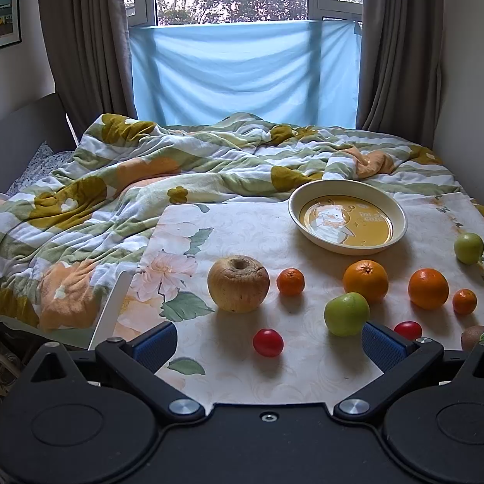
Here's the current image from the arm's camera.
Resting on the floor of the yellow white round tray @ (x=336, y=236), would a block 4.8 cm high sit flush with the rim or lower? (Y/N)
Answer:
N
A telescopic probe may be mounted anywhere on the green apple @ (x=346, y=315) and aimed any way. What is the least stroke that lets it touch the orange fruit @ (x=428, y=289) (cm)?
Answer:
Around 8.1 cm
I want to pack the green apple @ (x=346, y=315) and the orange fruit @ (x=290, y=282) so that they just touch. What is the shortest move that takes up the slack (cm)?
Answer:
Around 5.1 cm
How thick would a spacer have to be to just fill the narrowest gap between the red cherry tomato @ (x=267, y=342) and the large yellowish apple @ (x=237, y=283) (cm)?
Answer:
Around 2.8 cm
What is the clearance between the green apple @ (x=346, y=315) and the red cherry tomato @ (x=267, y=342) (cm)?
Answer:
Around 5.1 cm
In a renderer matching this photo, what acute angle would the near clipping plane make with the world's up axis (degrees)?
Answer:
Around 40°
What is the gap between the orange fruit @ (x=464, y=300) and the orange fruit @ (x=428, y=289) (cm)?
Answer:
Around 1.9 cm
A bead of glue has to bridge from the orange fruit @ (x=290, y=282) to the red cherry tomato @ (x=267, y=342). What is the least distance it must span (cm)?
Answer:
Around 6.5 cm
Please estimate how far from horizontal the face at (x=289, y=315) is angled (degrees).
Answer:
Around 0°
